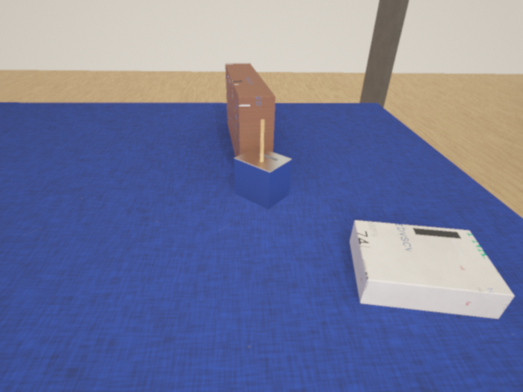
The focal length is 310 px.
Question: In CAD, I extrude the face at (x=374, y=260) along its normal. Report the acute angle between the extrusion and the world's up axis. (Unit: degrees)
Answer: 0

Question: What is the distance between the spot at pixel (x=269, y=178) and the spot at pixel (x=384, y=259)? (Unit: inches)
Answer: 7

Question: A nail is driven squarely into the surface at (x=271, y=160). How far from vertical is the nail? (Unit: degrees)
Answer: 2

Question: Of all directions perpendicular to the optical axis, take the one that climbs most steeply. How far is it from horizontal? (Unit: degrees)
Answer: 57

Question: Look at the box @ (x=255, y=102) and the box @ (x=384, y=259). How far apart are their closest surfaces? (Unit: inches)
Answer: 7

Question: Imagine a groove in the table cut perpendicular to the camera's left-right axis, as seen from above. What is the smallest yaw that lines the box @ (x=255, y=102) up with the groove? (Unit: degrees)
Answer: 11

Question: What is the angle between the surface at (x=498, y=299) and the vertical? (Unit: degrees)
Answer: 0

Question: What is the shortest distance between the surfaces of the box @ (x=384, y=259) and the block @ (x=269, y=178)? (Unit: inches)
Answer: 5

